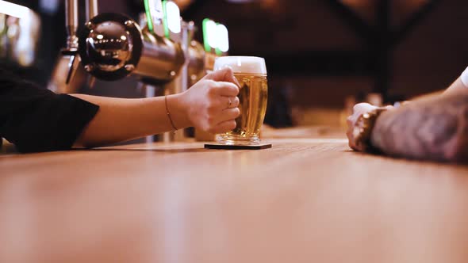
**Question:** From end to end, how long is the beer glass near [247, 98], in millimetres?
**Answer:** 138

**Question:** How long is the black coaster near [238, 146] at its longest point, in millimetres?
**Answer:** 100

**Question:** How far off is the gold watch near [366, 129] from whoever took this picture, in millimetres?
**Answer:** 985

